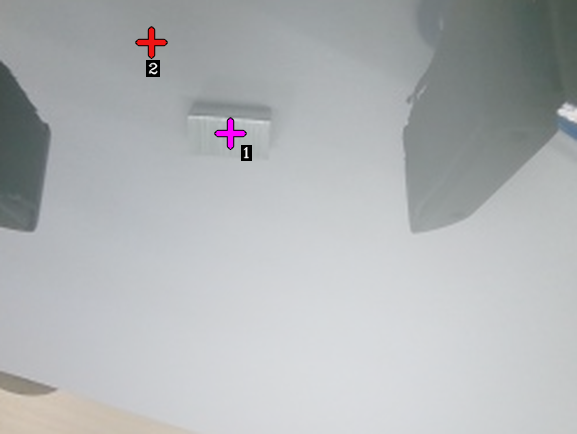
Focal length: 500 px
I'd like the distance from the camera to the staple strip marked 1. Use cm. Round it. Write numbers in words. Fifteen centimetres
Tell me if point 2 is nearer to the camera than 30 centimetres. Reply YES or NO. YES
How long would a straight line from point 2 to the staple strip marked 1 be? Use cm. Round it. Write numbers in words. Three centimetres
